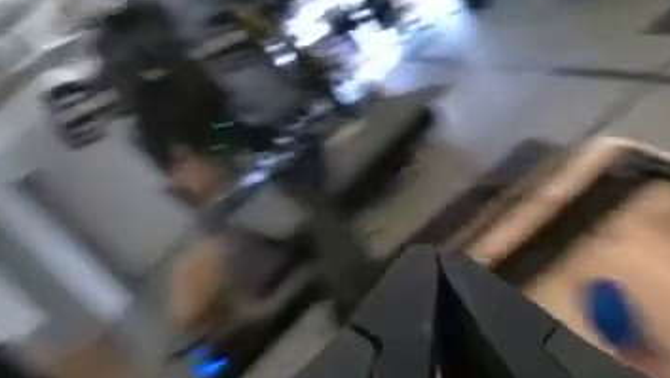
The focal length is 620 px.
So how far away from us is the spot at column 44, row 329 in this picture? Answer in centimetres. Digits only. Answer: 499.7
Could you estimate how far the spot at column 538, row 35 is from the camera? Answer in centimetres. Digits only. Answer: 435.3
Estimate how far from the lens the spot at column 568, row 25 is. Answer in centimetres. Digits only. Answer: 413.0
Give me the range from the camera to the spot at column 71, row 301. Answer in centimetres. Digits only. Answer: 502.3
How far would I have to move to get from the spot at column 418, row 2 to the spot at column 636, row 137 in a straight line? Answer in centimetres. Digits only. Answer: 271.7
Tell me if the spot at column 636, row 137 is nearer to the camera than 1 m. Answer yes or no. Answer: No.
